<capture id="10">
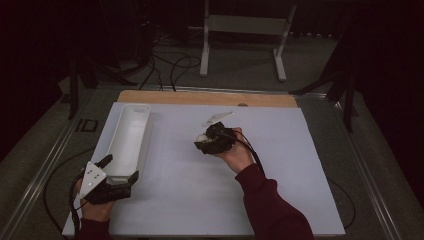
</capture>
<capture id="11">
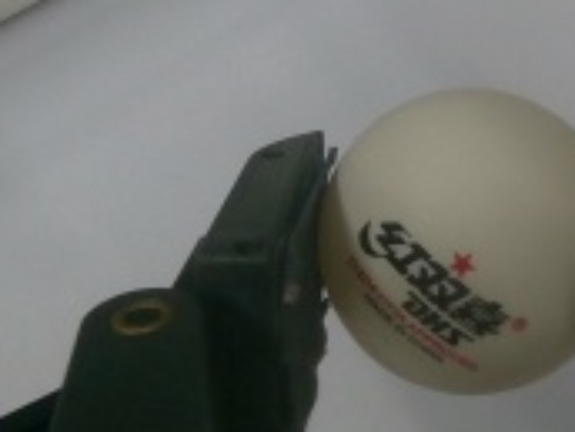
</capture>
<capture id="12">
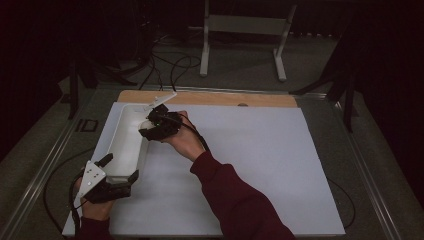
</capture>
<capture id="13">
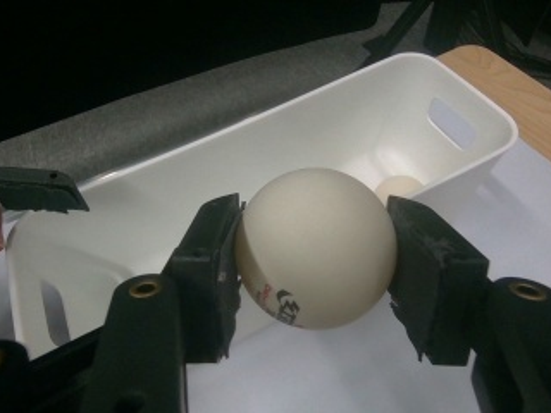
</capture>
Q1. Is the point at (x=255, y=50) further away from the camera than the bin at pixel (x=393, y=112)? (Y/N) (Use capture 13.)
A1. Y

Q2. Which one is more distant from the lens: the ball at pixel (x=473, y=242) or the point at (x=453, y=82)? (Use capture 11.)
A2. point at (x=453, y=82)

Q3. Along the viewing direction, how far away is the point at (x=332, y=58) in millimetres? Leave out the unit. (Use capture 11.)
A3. 254

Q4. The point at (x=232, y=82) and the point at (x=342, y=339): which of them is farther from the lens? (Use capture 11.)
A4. point at (x=232, y=82)

